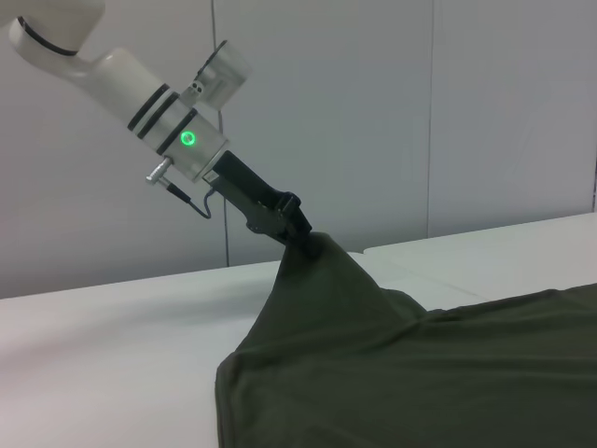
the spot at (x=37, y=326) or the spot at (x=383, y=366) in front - the spot at (x=383, y=366)
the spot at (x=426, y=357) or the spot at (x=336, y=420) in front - the spot at (x=336, y=420)
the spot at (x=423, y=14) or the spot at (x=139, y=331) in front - the spot at (x=139, y=331)
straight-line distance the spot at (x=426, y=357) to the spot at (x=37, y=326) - 41.8 centimeters
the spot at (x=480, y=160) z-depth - 107.0 centimeters
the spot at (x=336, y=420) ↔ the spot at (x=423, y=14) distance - 77.6 centimeters
